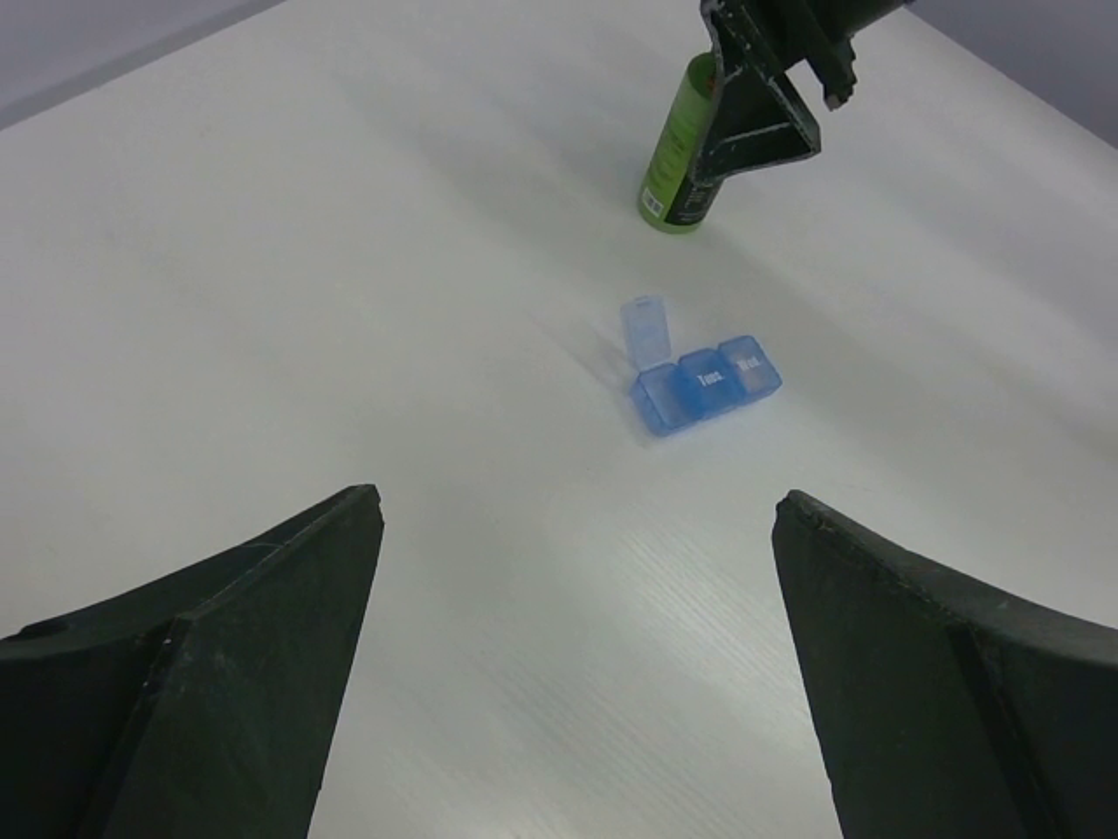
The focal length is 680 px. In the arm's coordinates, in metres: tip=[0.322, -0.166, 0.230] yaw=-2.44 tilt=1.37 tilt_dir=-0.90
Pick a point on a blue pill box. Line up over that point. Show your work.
Blue pill box: pixel (711, 383)
Going straight down, the gripper lands at: (511, 663)
Error right in the picture ≈ 0.109 m
Error up in the picture ≈ 0.157 m
Picture right, in the arm's axes = (cos(yaw), sin(yaw)) = (cos(-2.44), sin(-2.44)) = (-0.764, -0.645)
Picture up, in the arm's axes = (-sin(yaw), cos(yaw)) = (0.645, -0.764)
Move = error right · picture right + error up · picture up = 0.109 · (-0.764, -0.645) + 0.157 · (0.645, -0.764) = (0.018, -0.190) m
New position = tip + move = (0.322, -0.166) + (0.018, -0.190) = (0.340, -0.356) m
Distance to move = √(0.018² + (-0.190)²) = 0.191 m
Lined up before moving (within 0.02 m)? 0.191 ≥ 0.02, so no
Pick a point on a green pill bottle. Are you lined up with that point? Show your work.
Green pill bottle: pixel (673, 201)
Going straight down, the gripper lands at: (511, 663)
Error right in the picture ≈ 0.091 m
Error up in the picture ≈ 0.286 m
Picture right, in the arm's axes = (cos(yaw), sin(yaw)) = (cos(-2.44), sin(-2.44)) = (-0.764, -0.645)
Picture up, in the arm's axes = (-sin(yaw), cos(yaw)) = (0.645, -0.764)
Move = error right · picture right + error up · picture up = 0.091 · (-0.764, -0.645) + 0.286 · (0.645, -0.764) = (0.115, -0.277) m
New position = tip + move = (0.322, -0.166) + (0.115, -0.277) = (0.437, -0.443) m
Distance to move = √(0.115² + (-0.277)²) = 0.300 m
Lined up (within 0.02 m)? 0.300 ≥ 0.02, so no
